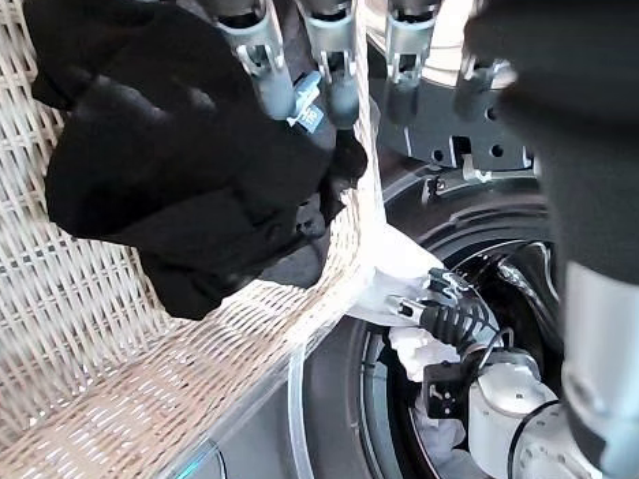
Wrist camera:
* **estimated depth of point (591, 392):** 8.6 centimeters
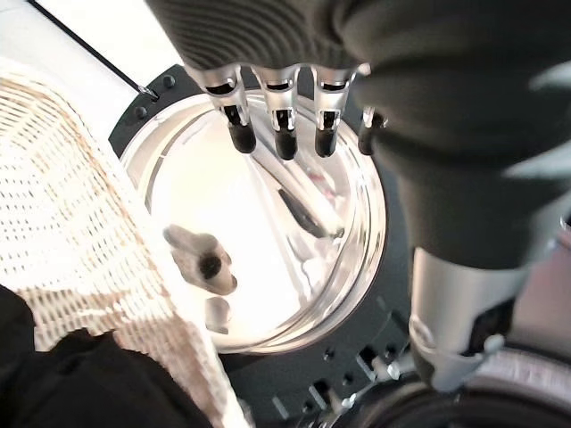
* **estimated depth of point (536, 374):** 25.5 centimeters
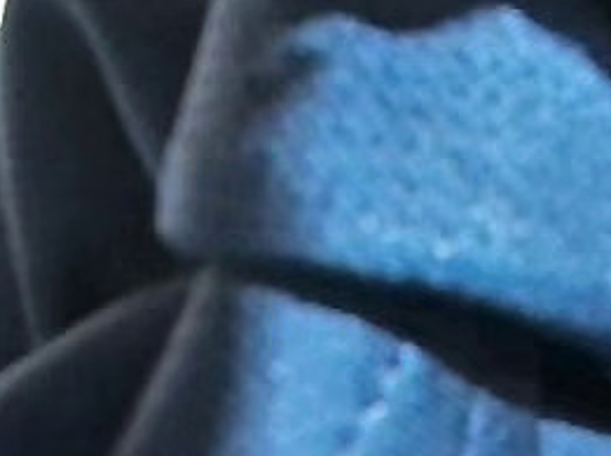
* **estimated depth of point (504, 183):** 5.8 centimeters
